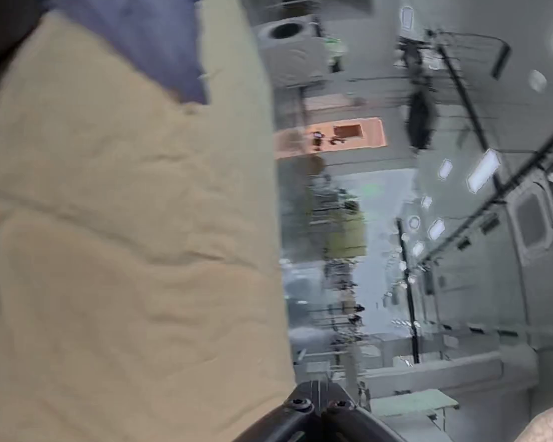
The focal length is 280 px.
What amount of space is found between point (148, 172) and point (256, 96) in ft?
2.220

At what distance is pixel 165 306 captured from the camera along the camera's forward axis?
0.402m

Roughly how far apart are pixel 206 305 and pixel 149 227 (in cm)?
20.9

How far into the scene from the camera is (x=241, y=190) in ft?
2.508

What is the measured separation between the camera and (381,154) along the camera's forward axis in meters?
7.318

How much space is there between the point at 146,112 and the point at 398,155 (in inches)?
309.98

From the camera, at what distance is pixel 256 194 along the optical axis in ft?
2.898

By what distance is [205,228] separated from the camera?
1.820 feet

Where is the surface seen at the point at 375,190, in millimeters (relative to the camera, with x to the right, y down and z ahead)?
(2611, -851, 7211)

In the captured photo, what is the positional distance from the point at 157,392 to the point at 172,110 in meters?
0.445

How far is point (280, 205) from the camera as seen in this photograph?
1203 mm

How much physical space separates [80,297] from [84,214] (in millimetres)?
90

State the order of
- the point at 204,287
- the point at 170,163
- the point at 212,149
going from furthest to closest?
the point at 212,149 → the point at 204,287 → the point at 170,163

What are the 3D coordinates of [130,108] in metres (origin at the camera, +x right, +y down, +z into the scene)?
(-0.208, -0.162, 0.353)

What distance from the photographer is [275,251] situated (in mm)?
1055

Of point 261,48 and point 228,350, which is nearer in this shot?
point 228,350

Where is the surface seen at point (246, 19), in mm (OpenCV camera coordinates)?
(-133, -718, 854)

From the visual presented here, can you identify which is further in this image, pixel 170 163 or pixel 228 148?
pixel 228 148

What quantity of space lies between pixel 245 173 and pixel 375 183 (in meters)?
7.021

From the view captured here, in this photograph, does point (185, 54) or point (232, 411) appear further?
point (232, 411)

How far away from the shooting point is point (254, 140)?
0.901m

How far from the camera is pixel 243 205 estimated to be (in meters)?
0.777

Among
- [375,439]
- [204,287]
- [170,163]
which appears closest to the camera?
[375,439]
